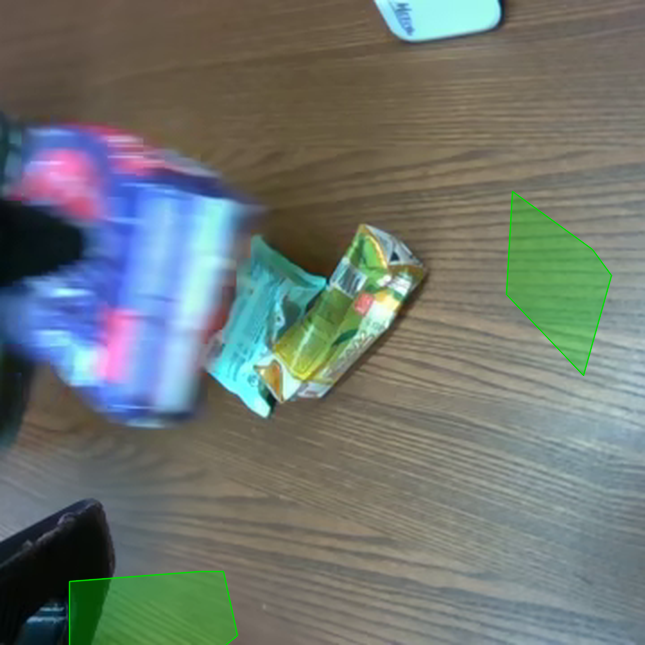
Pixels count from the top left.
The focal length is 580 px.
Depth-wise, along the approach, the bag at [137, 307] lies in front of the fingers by 0.176 meters.
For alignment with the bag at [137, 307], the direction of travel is left.
